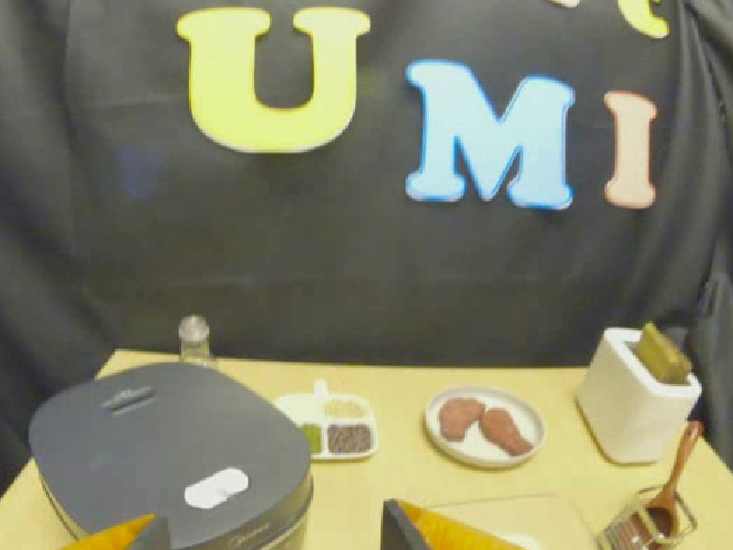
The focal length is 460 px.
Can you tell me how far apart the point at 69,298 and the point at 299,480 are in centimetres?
75.7

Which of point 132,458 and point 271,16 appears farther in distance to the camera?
point 271,16

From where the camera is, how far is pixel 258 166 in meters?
0.798

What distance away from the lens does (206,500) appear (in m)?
0.294

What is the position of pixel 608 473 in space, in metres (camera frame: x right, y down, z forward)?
(0.440, 0.362, 0.620)

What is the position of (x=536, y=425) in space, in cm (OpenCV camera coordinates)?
(31.8, 29.4, 72.8)

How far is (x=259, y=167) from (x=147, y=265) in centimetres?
31.3

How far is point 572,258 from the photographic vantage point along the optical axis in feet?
3.206

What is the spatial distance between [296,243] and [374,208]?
0.172m

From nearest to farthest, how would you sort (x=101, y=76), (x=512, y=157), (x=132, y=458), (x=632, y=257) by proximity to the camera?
(x=132, y=458)
(x=101, y=76)
(x=512, y=157)
(x=632, y=257)

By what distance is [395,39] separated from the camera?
0.777m

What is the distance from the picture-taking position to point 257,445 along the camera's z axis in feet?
1.211

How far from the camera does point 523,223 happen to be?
0.932 meters

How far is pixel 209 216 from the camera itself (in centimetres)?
80.4

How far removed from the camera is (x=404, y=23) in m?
0.767

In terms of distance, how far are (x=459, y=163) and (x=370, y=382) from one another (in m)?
0.532

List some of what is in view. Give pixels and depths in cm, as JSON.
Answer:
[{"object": "rice cooker", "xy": [174, 479], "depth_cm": 31.0}]
